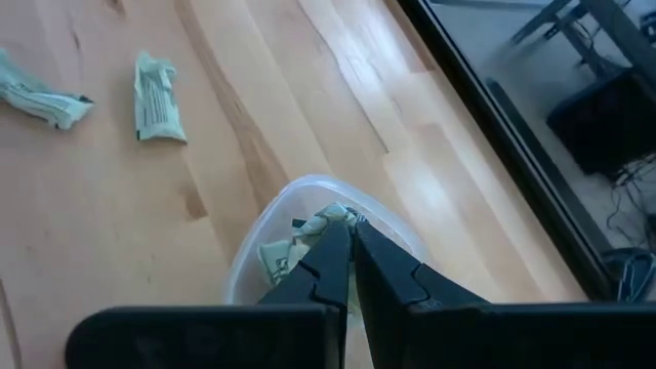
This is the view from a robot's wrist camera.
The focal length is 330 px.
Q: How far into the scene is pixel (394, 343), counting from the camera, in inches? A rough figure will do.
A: Maybe 3 inches.
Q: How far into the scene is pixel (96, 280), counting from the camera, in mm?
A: Depth: 147 millimetres.
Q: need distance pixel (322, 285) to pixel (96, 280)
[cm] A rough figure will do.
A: Looks like 13 centimetres.
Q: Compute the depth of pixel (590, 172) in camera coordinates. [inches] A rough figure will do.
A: I'd say 84 inches.
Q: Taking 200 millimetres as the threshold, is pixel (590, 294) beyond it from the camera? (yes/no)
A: Yes.
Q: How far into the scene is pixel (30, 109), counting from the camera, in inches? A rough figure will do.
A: The depth is 6 inches.
